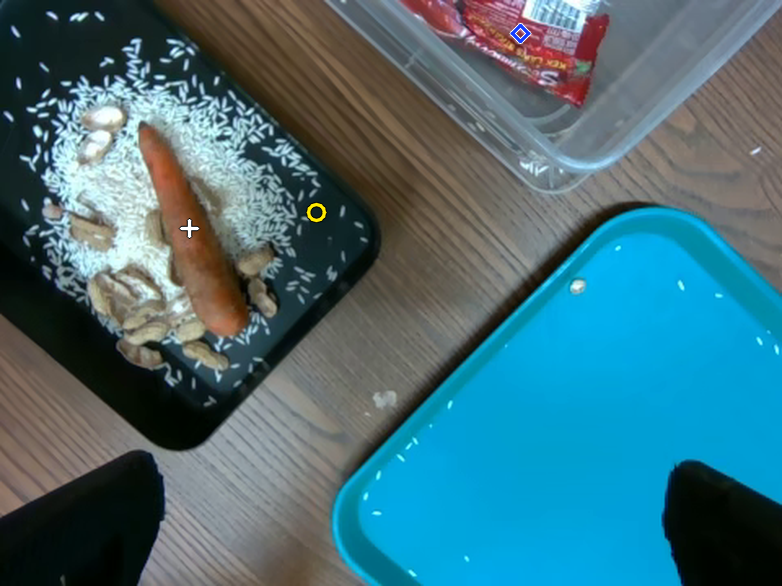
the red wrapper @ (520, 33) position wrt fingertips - Right by 0.05 metres, up by 0.07 metres and forward by 0.23 metres
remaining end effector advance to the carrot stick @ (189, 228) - 0.22 metres
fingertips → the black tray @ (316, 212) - 0.24 metres
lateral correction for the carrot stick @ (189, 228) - Left
